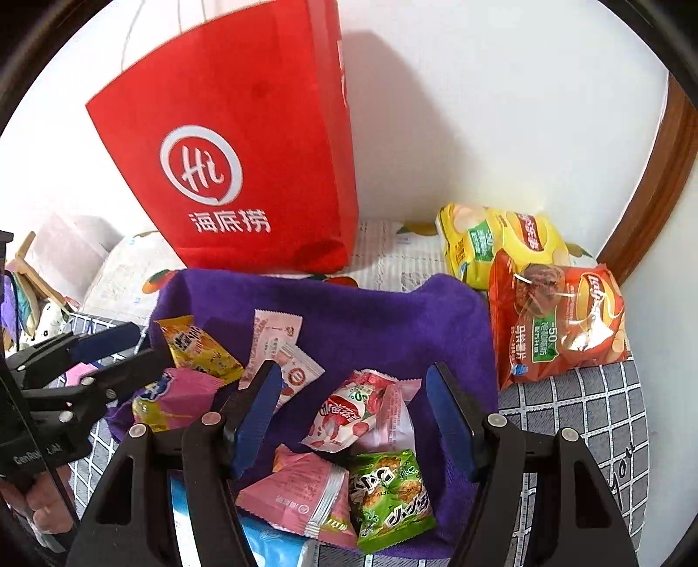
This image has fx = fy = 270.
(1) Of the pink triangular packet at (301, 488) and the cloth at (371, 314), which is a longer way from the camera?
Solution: the cloth
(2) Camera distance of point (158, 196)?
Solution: 202 millimeters
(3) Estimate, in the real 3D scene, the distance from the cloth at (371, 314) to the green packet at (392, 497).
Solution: 156 millimeters
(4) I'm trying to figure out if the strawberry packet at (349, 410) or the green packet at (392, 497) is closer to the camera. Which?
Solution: the green packet
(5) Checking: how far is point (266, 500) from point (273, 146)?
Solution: 221 millimeters
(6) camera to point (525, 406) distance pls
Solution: 191 millimeters
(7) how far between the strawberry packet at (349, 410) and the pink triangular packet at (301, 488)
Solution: 66 millimeters
